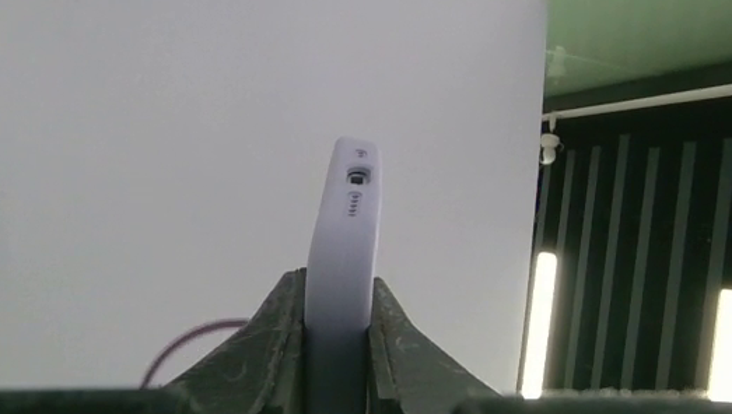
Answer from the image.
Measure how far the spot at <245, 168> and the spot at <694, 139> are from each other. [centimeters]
181.0 cm
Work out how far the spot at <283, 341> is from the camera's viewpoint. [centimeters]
I'd estimate 9.5 cm.
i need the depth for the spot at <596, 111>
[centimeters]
About 231.7 cm from the camera.
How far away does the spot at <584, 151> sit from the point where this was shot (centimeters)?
The spot at <584, 151> sits about 258.8 cm away.
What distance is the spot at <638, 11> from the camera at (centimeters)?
158.4 cm.
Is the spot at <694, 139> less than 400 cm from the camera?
yep
